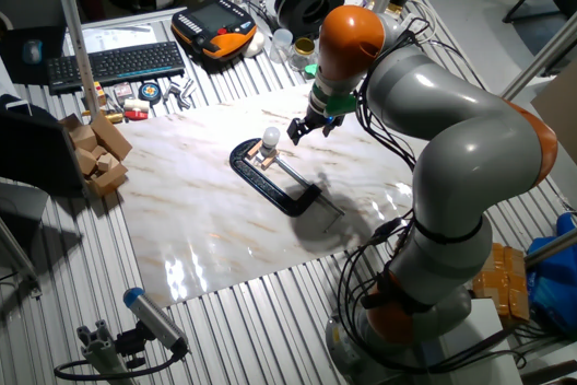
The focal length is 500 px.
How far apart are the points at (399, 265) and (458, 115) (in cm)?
29.2
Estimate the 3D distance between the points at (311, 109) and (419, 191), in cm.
49.3
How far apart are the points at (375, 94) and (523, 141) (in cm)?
26.2
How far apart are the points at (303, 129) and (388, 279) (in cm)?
47.6
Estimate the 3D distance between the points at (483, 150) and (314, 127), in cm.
58.4
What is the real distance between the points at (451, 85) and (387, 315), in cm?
43.3
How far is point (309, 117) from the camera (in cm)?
122.4
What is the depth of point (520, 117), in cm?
73.8
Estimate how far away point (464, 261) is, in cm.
82.8
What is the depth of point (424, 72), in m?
0.83
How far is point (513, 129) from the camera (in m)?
0.71
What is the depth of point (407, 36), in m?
0.97
